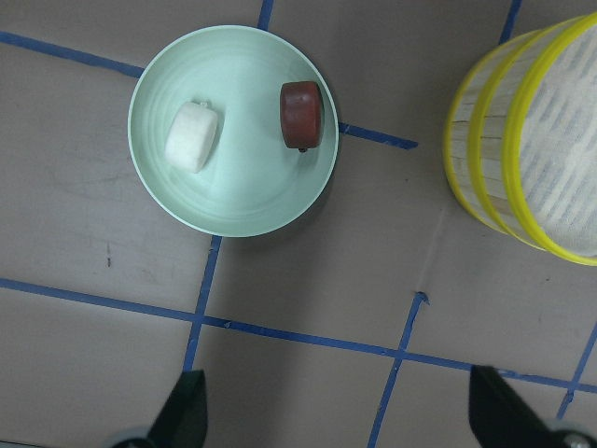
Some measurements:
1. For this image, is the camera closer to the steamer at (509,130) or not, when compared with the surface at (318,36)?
Yes.
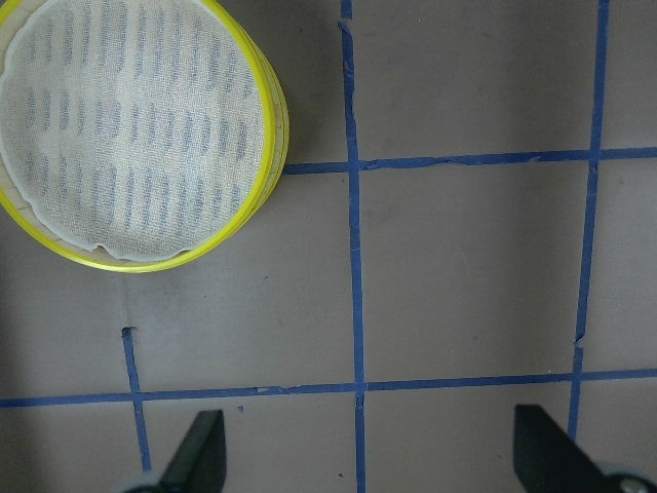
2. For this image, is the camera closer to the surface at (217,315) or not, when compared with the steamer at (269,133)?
No.
